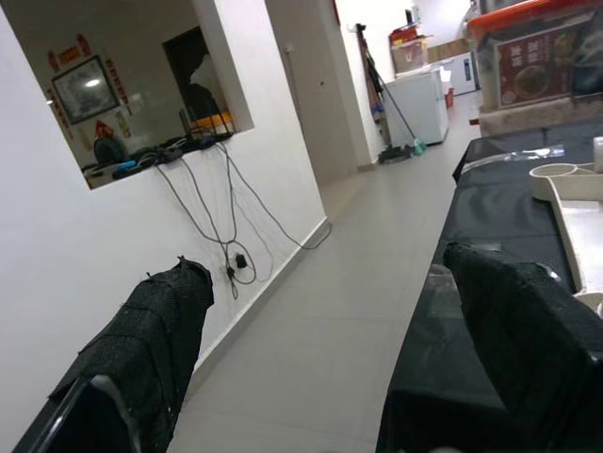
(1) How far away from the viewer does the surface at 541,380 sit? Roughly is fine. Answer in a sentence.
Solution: Its depth is about 67 mm.
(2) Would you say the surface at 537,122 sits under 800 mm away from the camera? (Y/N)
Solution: N.
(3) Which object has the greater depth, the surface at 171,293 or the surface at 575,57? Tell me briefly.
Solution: The surface at 575,57.
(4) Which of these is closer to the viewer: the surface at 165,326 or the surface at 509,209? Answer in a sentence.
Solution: The closer one is the surface at 165,326.
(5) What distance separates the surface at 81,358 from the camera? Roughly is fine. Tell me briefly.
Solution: Around 63 mm.
